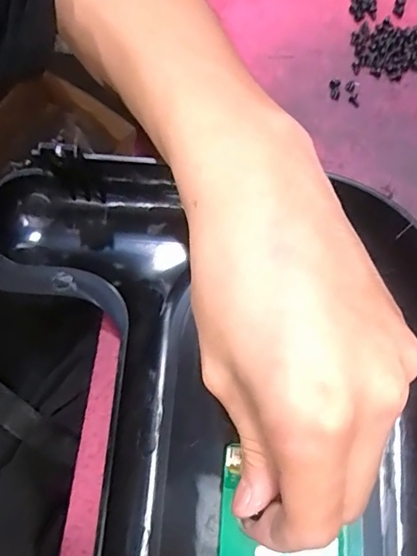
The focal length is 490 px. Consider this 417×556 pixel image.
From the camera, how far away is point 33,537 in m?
0.387

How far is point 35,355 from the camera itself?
0.421 meters

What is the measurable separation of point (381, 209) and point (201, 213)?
0.281ft

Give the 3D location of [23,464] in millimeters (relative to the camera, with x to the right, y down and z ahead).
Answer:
(-142, 147, 402)

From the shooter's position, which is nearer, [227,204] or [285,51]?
[227,204]

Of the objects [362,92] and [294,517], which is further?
[362,92]

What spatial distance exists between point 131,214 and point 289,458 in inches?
5.83

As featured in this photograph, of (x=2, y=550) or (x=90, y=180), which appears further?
(x=2, y=550)

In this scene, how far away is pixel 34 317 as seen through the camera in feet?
1.409

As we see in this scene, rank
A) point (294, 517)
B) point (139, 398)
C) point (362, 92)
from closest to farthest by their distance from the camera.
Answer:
point (294, 517)
point (139, 398)
point (362, 92)

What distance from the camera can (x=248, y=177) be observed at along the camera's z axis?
15.5 centimetres

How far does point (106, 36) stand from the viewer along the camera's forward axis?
226mm

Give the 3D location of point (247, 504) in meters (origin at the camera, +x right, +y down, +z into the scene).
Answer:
(0.015, 0.081, 0.172)

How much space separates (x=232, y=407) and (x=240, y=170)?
0.263ft

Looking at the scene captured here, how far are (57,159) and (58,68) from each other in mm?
115

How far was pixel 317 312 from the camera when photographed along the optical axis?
138 mm

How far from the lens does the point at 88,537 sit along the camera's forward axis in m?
0.214

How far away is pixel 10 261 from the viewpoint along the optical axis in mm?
230

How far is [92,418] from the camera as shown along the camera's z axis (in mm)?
227

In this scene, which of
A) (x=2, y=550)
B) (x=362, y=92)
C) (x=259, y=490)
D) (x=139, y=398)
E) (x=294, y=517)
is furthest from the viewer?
(x=2, y=550)

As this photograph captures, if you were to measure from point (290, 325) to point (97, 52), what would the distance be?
0.169 meters

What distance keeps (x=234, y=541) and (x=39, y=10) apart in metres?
0.285

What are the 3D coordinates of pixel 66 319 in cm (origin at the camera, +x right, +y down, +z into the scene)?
(-11.9, 3.7, 44.1)
